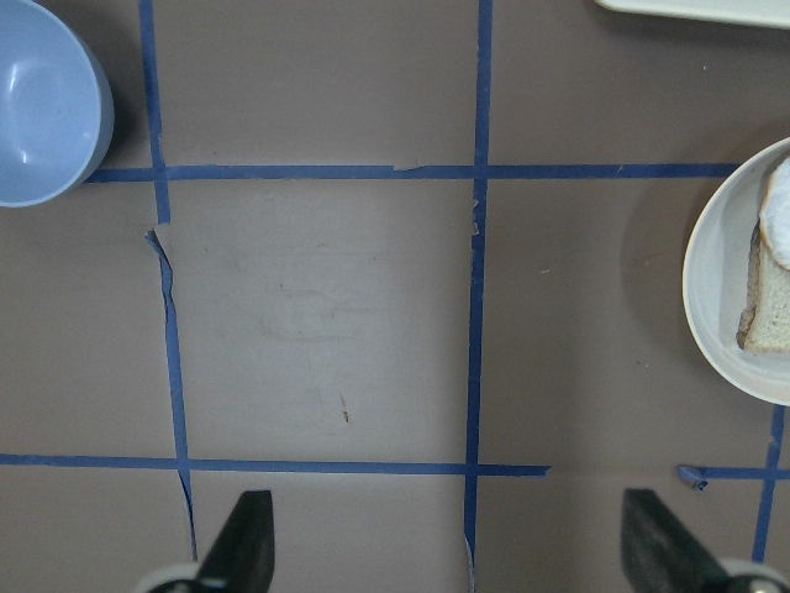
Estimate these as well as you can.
In gripper coordinates, the offset from the fingertips to the bread seen at (763, 328) is 25.2 centimetres to the right, 0.7 centimetres up and 26.1 centimetres forward.
Distance from the fingertips to the blue bowl seen at (56, 99): 41.6 centimetres.
